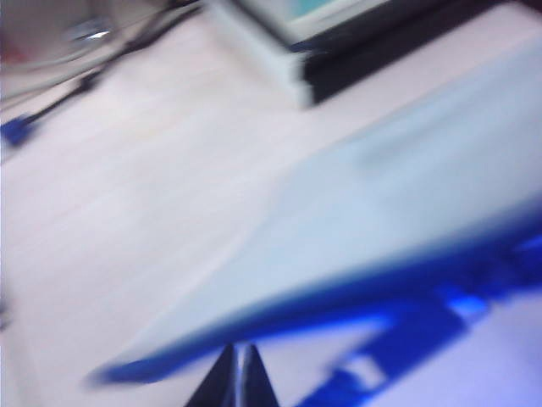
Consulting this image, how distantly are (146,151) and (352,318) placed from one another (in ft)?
0.820

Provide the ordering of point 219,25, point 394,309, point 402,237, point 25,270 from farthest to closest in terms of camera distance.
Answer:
1. point 219,25
2. point 25,270
3. point 402,237
4. point 394,309

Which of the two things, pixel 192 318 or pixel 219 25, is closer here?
pixel 192 318

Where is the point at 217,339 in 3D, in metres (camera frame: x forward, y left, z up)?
(0.272, 0.043, -0.095)

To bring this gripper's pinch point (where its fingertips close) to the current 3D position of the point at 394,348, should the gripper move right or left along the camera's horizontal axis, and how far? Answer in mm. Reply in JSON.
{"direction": "right", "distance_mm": 85}

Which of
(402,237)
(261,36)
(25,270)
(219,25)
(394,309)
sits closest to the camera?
(394,309)

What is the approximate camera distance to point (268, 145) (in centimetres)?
36.6

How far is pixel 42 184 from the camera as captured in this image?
1.215 ft

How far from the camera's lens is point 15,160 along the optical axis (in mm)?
392

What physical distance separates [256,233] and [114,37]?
0.344 m

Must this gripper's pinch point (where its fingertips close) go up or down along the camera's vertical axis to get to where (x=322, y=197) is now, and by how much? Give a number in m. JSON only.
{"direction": "up", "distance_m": 0.043}

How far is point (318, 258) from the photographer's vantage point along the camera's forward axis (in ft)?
0.961

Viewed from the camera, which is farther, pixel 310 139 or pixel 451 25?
pixel 451 25

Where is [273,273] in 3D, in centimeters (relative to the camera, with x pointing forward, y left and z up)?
(29.5, 0.4, -5.3)

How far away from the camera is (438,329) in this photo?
25.5 cm

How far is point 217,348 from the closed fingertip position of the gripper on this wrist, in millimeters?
189

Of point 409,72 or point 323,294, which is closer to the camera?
point 323,294

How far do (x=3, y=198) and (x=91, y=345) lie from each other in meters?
0.185

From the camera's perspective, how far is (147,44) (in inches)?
18.63

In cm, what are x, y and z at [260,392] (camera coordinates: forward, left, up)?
(7.9, 0.4, -3.8)

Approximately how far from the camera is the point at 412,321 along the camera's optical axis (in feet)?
0.848

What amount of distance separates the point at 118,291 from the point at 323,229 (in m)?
0.168

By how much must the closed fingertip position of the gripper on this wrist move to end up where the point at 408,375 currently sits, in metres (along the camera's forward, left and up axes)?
(0.153, -0.093, -0.072)

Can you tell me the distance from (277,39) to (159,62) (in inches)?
6.21

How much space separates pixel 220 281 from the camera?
0.297m

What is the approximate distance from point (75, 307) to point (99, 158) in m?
0.151

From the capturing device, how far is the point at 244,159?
1.181 ft
